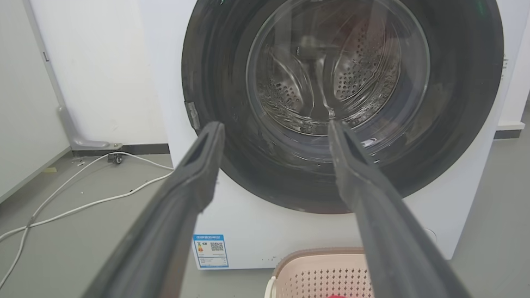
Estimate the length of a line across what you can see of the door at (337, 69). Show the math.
Real size ≈ 49.0 cm
Edge pixels: (181, 69), (501, 69)
Size in the image = 501 − 181 = 320 px
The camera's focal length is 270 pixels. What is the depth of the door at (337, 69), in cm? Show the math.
Distance = focal length × real size / size in the image = 270 × 49.0 / 320 = 41.3 cm
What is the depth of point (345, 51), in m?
0.470
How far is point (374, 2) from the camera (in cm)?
40.9
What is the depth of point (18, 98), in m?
0.898
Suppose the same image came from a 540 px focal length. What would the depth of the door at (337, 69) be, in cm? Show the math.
Distance = focal length × real size / size in the image = 540 × 49.0 / 320 = 82.7 cm
